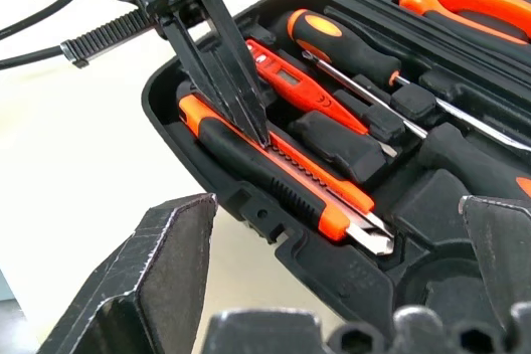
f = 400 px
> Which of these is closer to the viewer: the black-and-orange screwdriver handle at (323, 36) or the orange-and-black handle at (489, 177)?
the orange-and-black handle
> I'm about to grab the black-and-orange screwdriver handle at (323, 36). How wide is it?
around 23 millimeters
